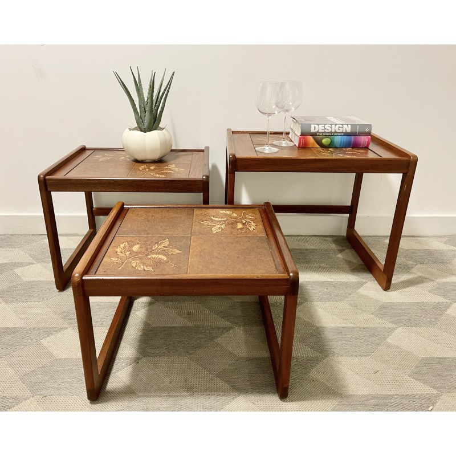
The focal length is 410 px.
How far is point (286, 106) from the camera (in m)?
1.454
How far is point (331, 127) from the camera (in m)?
1.532
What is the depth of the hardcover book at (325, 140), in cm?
153.8
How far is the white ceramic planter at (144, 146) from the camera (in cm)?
156.9
